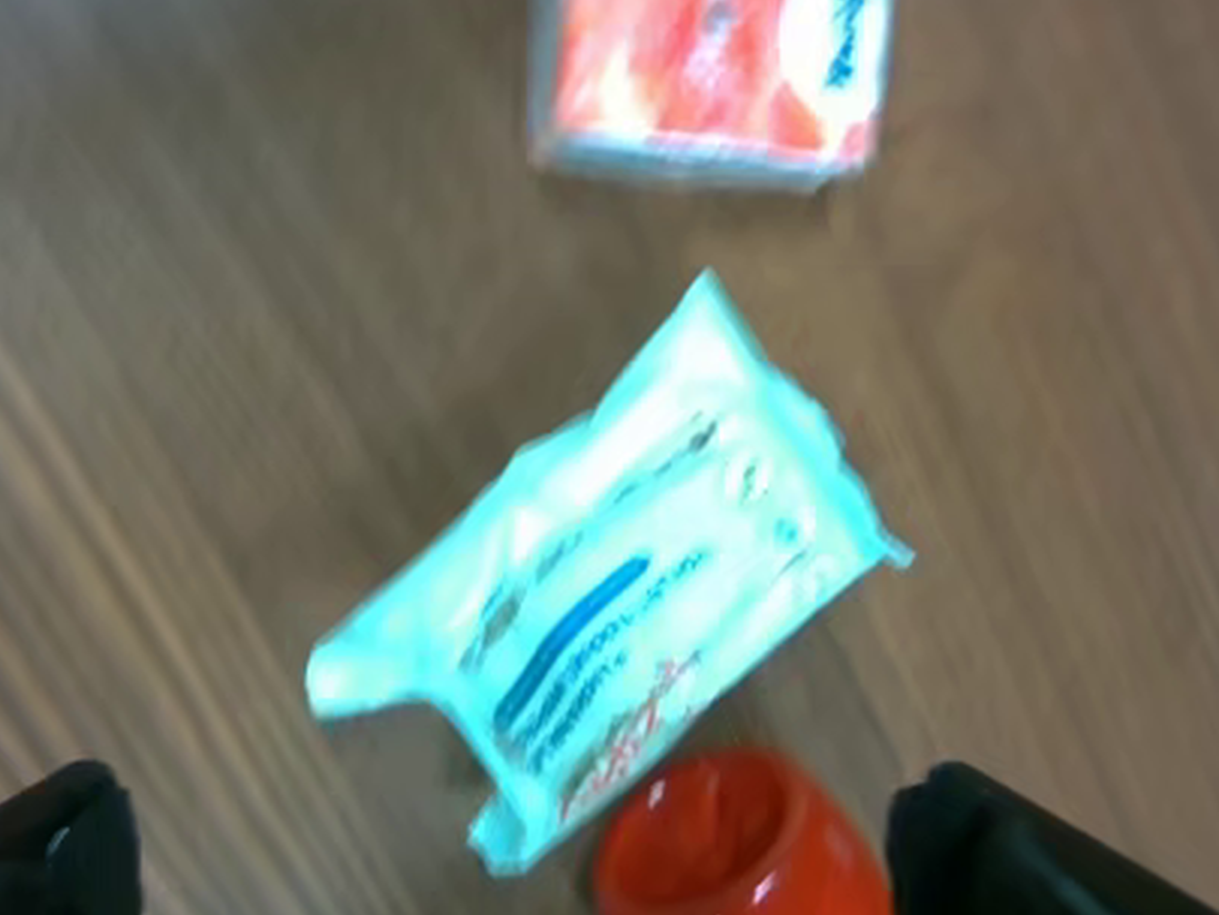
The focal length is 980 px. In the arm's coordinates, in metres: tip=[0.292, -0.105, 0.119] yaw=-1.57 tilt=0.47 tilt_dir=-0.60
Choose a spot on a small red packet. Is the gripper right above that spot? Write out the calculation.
Small red packet: at (711, 52)
Going straight down, the gripper lands at: (363, 574)
Gap right in the image ≈ 0.071 m
Gap up in the image ≈ 0.115 m
Image right, in the arm's axes = (cos(yaw), sin(yaw)) = (cos(-1.57), sin(-1.57)) = (0.001, -1.000)
Image up, in the arm's axes = (-sin(yaw), cos(yaw)) = (1.000, 0.001)
Move = gap right × image right + gap up × image up = 0.071 × (0.001, -1.000) + 0.115 × (1.000, 0.001) = (0.115, -0.071) m
Goal = tip + move = (0.292, -0.105) + (0.115, -0.071) = (0.407, -0.176) m
Distance to move = √(0.115² + (-0.071)²) = 0.135 m
Lined up (within 0.02 m)? 0.135 ≥ 0.02, so no
